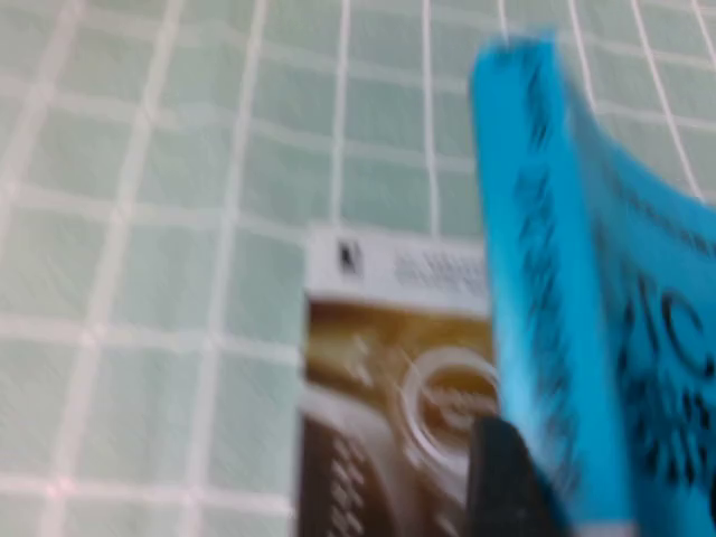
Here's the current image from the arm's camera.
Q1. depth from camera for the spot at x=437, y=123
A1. 31.5 cm.

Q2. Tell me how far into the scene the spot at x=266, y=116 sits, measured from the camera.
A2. 29.6 cm.

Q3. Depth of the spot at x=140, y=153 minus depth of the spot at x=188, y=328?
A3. 3.6 cm.

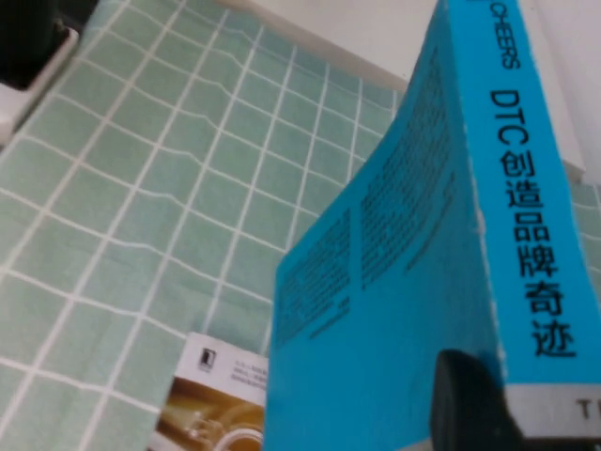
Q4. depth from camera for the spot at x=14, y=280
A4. 30.8 cm.

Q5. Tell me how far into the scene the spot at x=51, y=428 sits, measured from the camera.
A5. 27.6 cm.

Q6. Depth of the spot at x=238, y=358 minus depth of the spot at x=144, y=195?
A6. -6.0 cm.

